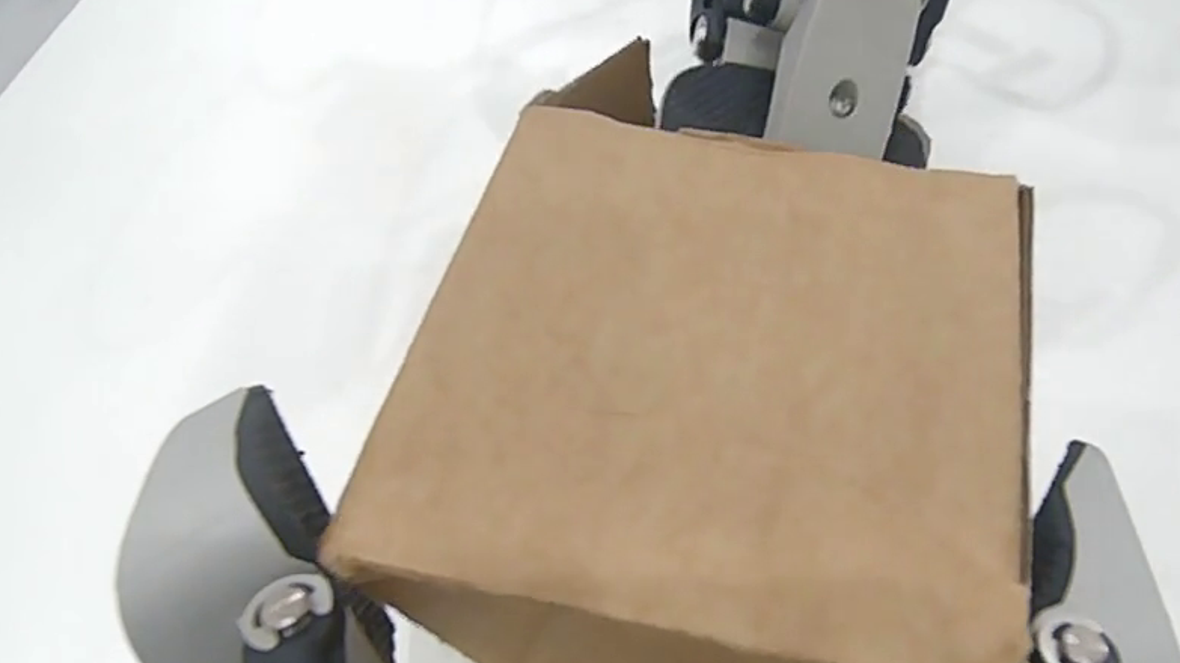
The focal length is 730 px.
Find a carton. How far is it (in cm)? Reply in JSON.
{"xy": [709, 425], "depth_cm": 8.8}
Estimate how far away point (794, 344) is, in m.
0.10
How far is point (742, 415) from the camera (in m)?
0.09
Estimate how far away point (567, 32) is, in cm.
25.9
